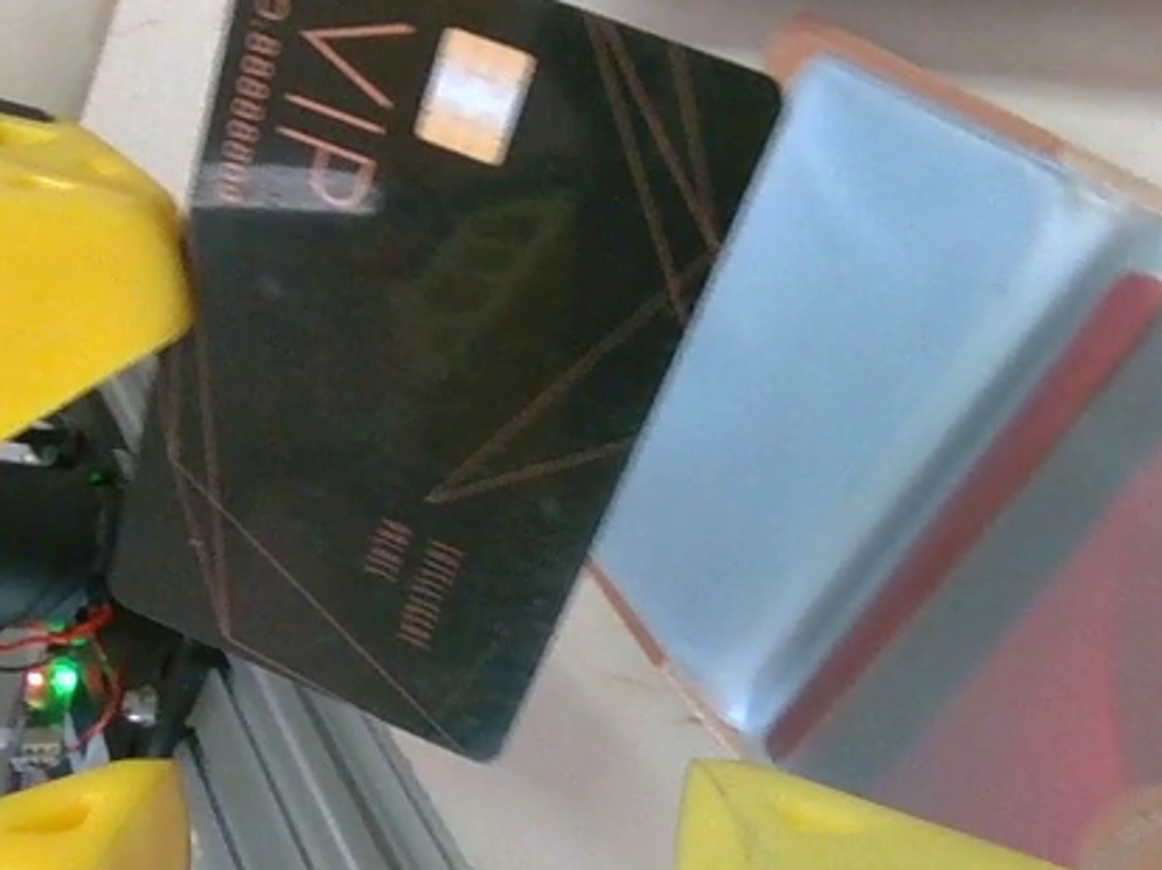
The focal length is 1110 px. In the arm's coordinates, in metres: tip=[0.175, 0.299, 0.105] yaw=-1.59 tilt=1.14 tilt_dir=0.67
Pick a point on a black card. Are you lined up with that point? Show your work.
Black card: at (470, 183)
Spot straight below the gripper: (971, 803)
Offset right in the image ≈ 0.005 m (measured in the arm's xy plane; from this camera angle, the point appears left of the landing spot)
Offset up in the image ≈ 0.058 m
Image right, in the arm's axes = (cos(yaw), sin(yaw)) = (cos(-1.59), sin(-1.59)) = (-0.019, -1.000)
Image up, in the arm's axes = (-sin(yaw), cos(yaw)) = (1.000, -0.019)
Move = offset right × image right + offset up × image up = 0.005 × (-0.019, -1.000) + 0.058 × (1.000, -0.019) = (0.058, -0.006) m
Target = tip + move = (0.175, 0.299) + (0.058, -0.006) = (0.233, 0.293) m
Length of the move = √(0.058² + (-0.006)²) = 0.058 m
Lined up (within 0.02 m)? 0.058 ≥ 0.02, so no
